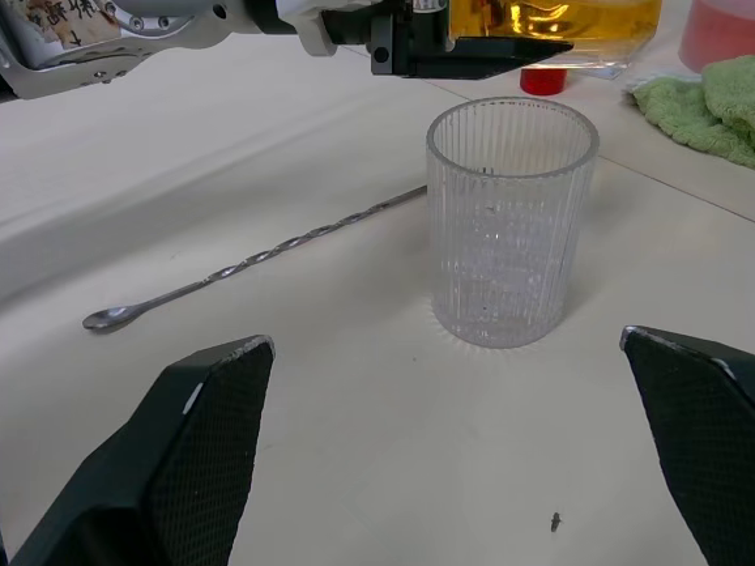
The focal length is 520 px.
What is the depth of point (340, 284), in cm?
28.5
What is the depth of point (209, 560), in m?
0.07
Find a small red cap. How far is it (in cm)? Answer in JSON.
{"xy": [537, 81], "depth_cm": 42.5}
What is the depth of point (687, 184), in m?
0.33
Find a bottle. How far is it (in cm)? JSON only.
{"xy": [606, 32], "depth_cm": 22.6}
